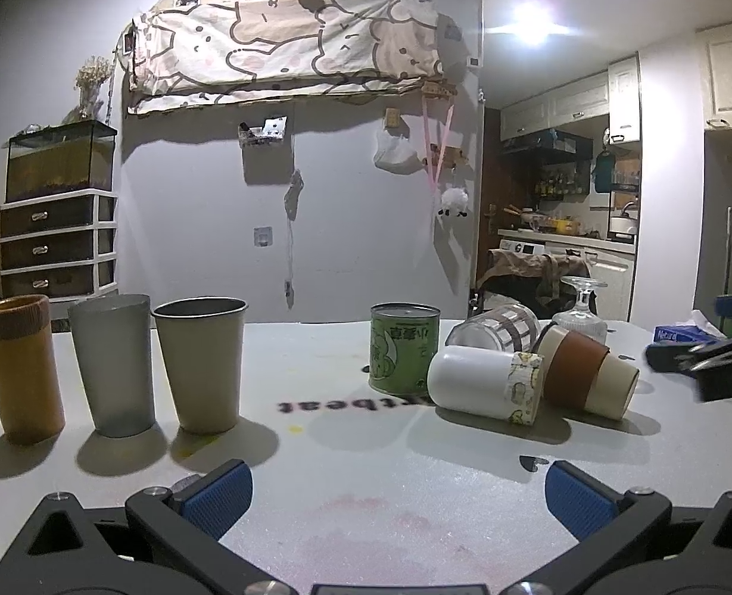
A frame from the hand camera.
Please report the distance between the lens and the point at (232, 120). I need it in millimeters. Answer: 1196 millimeters.
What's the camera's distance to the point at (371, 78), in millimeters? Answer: 1212 millimeters.
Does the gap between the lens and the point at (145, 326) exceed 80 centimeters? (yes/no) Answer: No.
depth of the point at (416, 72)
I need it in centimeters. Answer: 121.0 centimeters.
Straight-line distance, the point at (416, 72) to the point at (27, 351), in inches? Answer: 48.7 inches.
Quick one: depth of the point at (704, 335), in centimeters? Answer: 48.1 centimeters.
